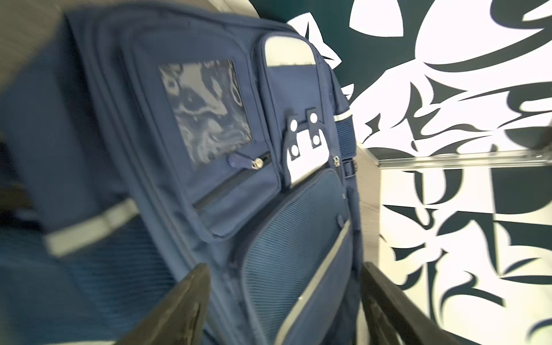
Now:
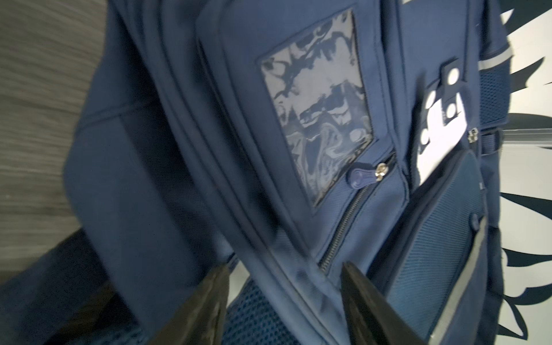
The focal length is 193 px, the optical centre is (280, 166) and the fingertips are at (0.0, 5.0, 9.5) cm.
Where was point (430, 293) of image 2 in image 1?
[298, 260]
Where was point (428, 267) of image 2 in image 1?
[296, 239]
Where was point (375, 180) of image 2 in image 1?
[252, 167]
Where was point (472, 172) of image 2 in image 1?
[335, 184]
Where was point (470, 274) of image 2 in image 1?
[333, 256]
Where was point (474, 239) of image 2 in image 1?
[339, 233]
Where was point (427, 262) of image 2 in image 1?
[294, 235]
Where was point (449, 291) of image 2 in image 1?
[317, 266]
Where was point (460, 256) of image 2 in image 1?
[327, 241]
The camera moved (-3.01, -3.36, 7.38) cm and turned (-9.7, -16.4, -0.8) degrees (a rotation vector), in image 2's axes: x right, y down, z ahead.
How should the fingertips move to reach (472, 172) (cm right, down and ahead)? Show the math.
In image 1: (335, 184)
Lens distortion: small
Corrected for the turn = (335, 184) rotated by (9.7, 16.4, 0.8) degrees = (402, 153)
Disparity in x = 402 − 472 = -70 px
Pixels from centre = 402 − 280 = 122 px
Depth = (focal length × move right − pixels from centre × move ahead) ÷ disparity = (193 × (-3.01) − 122 × 7.38) ÷ (-70) = (-580.93 − 900.36) ÷ (-70) = -1481.29 ÷ (-70) = 21.2 cm
Right of the camera = (x − centre x) × depth ÷ focal length = (472 − 280) × 21.2 ÷ 193 = 21.1 cm
Down from the camera = (y − centre y) × depth ÷ focal length = (172 − 166) × 21.2 ÷ 193 = 0.7 cm
Offset = (right, down, depth) − fingertips = (21.1, 0.7, 21.2) − (0.0, 5.0, 9.5) = (21.1, -4.3, 11.7) cm
Would the fingertips close on that exact spot? no
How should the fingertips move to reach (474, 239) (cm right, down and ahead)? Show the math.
In image 1: (339, 233)
Lens distortion: small
Corrected for the turn = (339, 233) rotated by (9.7, 16.4, 0.8) degrees = (402, 206)
Disparity in x = 402 − 474 = -72 px
Pixels from centre = 402 − 280 = 122 px
Depth = (focal length × move right − pixels from centre × move ahead) ÷ disparity = (193 × (-3.01) − 122 × 7.38) ÷ (-72) = (-580.93 − 900.36) ÷ (-72) = -1481.29 ÷ (-72) = 20.6 cm
Right of the camera ≈ 20.7 cm
Down from the camera ≈ 7.3 cm
Offset = (right, down, depth) − fingertips = (20.7, 7.3, 20.6) − (0.0, 5.0, 9.5) = (20.7, 2.3, 11.1) cm
Would the fingertips close on that exact spot? no
